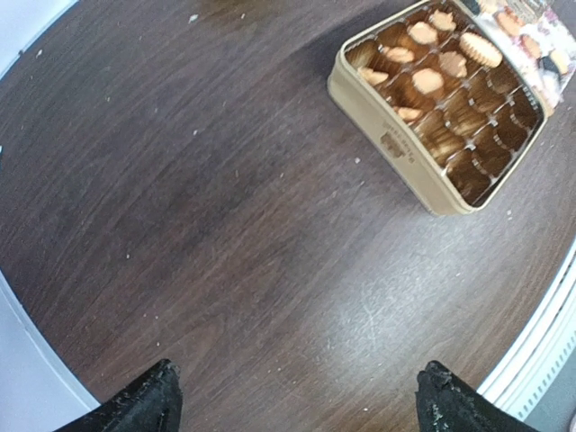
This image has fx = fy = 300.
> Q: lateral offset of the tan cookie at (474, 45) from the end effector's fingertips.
6.8 inches to the right
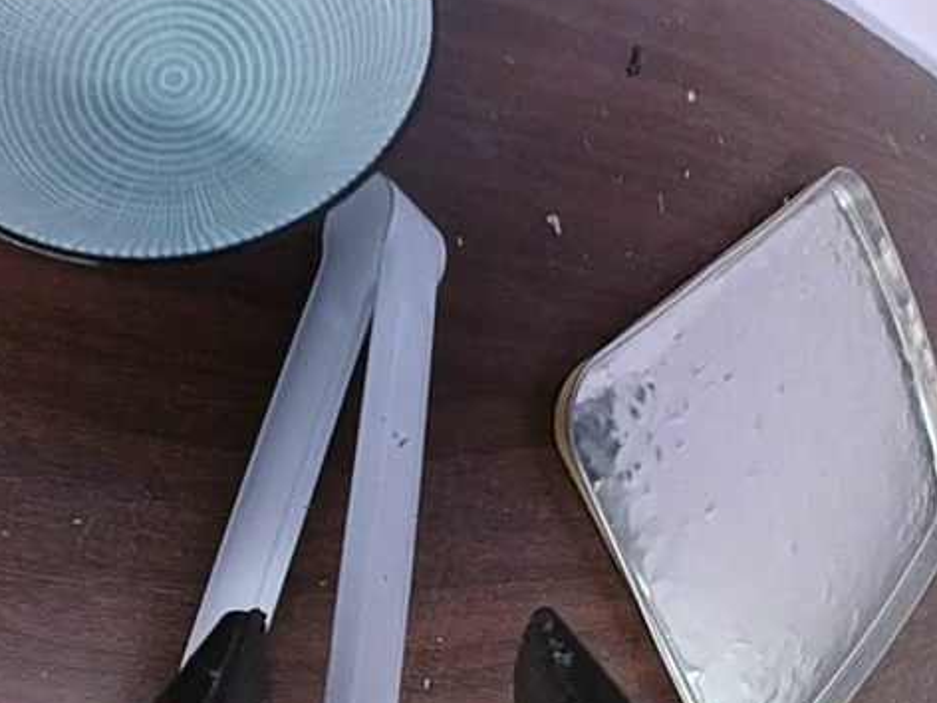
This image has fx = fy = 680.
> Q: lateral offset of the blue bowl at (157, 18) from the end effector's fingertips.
2.3 inches to the left
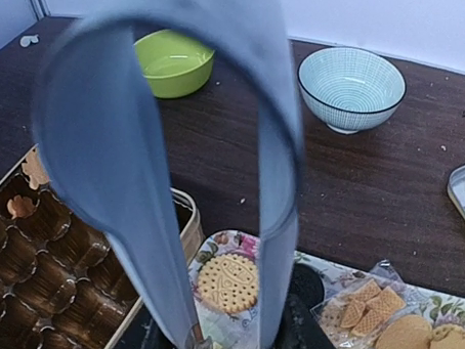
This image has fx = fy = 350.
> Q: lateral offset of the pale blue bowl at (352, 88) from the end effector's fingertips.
5.8 inches to the right
